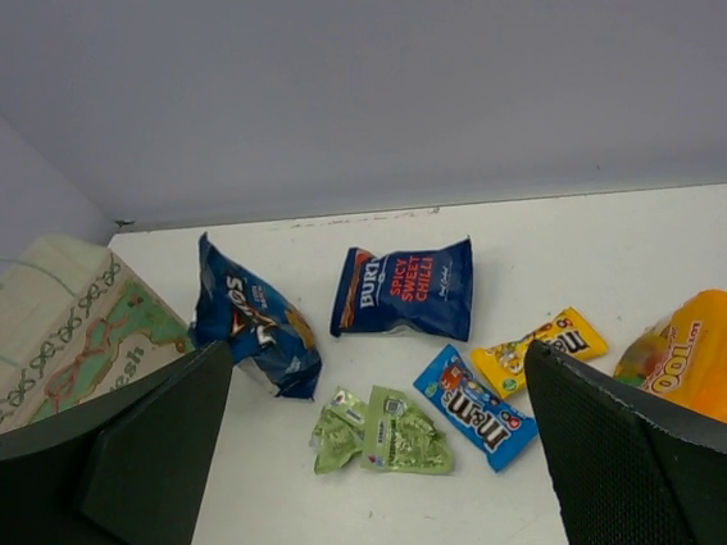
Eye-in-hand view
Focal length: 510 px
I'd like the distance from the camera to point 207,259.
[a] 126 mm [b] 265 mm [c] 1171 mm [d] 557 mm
d
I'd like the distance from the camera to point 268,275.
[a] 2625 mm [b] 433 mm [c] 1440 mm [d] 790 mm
d
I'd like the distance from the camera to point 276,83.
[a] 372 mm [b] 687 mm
b
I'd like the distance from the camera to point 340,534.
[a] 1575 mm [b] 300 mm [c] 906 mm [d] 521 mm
d
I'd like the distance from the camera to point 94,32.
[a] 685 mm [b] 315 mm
a
